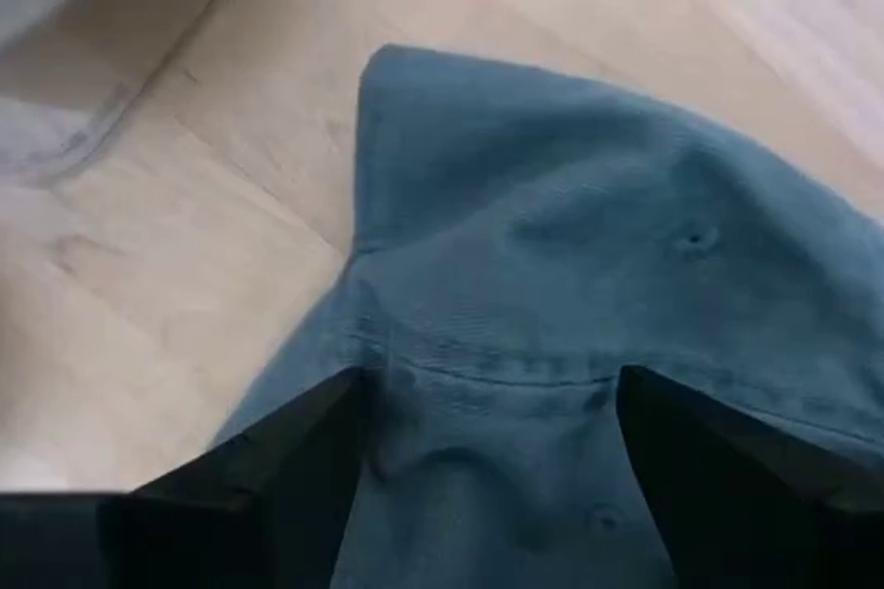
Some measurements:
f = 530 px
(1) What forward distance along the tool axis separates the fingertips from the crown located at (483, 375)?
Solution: 0.7 cm
